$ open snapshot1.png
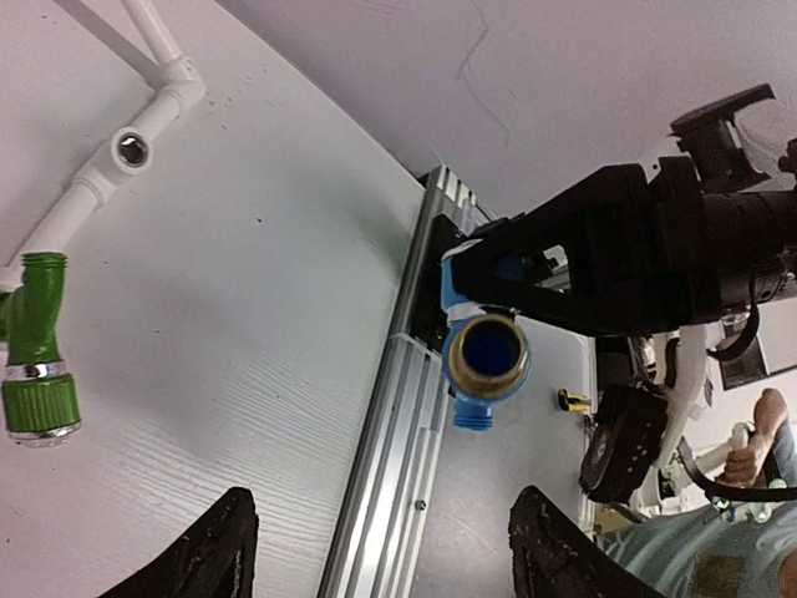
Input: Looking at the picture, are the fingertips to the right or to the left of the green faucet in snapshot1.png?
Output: right
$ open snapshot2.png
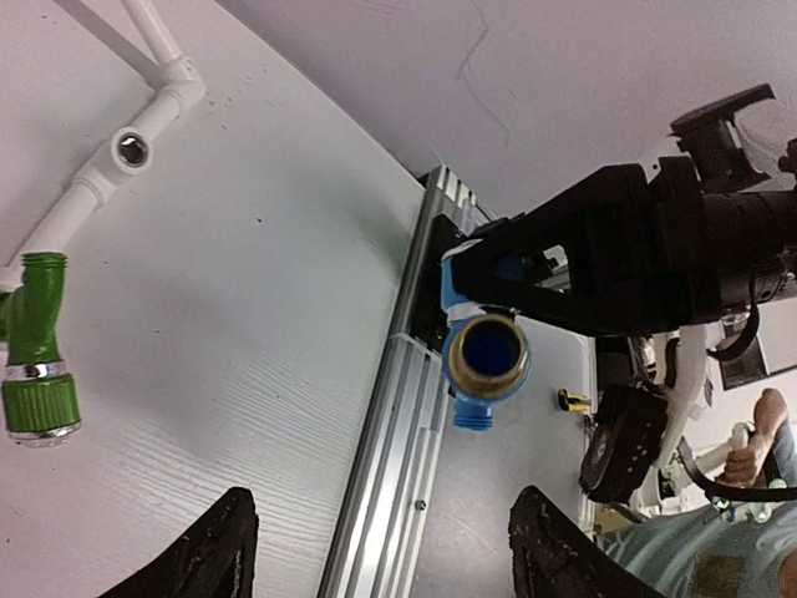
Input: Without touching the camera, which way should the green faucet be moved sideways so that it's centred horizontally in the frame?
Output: right
